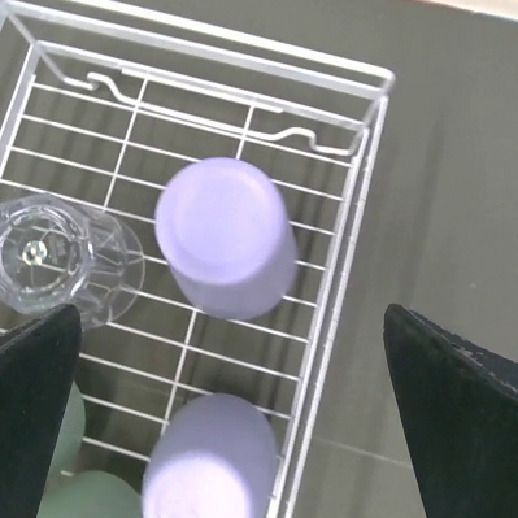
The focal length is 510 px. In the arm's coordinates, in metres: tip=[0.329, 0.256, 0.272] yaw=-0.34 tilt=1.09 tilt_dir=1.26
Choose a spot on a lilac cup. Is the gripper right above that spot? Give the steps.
Lilac cup: at (222, 225)
Going straight down, the gripper lands at: (252, 342)
Gap right in the picture ≈ -0.010 m
Gap up in the picture ≈ 0.047 m
Picture right, in the arm's axes = (cos(yaw), sin(yaw)) = (cos(-0.34), sin(-0.34)) = (0.943, -0.333)
Picture up, in the arm's axes = (-sin(yaw), cos(yaw)) = (0.333, 0.943)
Move = gap right × picture right + gap up × picture up = -0.010 × (0.943, -0.333) + 0.047 × (0.333, 0.943) = (0.006, 0.048) m
Goal = tip + move = (0.329, 0.256) + (0.006, 0.048) = (0.335, 0.304) m
Length of the move = √(0.006² + 0.048²) = 0.048 m
Lined up (within 0.02 m)? 0.048 ≥ 0.02, so no
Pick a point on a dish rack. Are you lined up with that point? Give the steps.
Dish rack: at (101, 95)
Going straight down, the gripper lands at: (252, 342)
Gap right in the picture ≈ -0.130 m
Gap up in the picture ≈ 0.205 m
Picture right, in the arm's axes = (cos(yaw), sin(yaw)) = (cos(-0.34), sin(-0.34)) = (0.943, -0.333)
Picture up, in the arm's axes = (-sin(yaw), cos(yaw)) = (0.333, 0.943)
Move = gap right × picture right + gap up × picture up = -0.130 × (0.943, -0.333) + 0.205 × (0.333, 0.943) = (-0.054, 0.237) m
Goal = tip + move = (0.329, 0.256) + (-0.054, 0.237) = (0.275, 0.493) m
Length of the move = √((-0.054)² + 0.237²) = 0.243 m
Lined up (within 0.02 m)? 0.243 ≥ 0.02, so no
